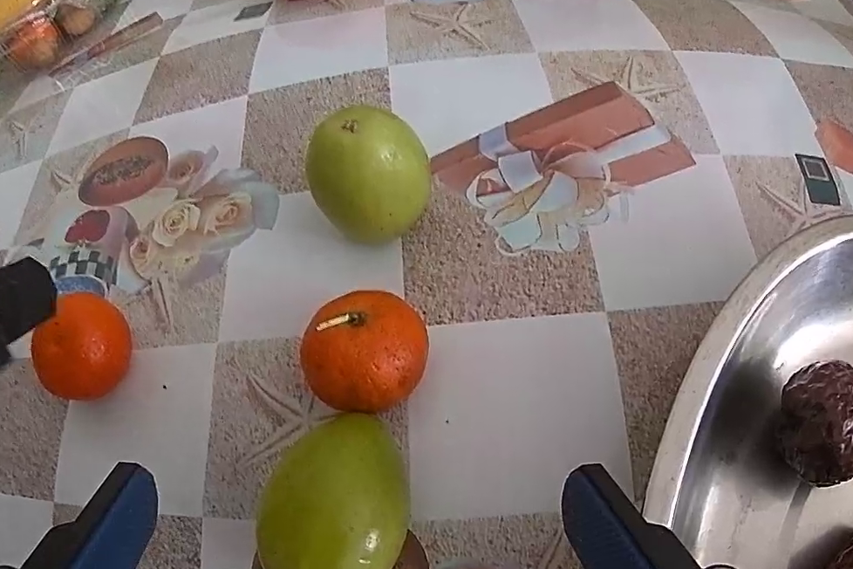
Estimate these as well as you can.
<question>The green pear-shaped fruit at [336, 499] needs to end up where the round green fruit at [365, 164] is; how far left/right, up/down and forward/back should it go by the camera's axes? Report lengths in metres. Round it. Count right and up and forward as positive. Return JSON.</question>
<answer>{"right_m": 0.01, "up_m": 0.09, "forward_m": 0.03}</answer>
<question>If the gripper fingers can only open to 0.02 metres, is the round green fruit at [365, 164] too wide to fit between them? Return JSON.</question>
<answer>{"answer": true}</answer>
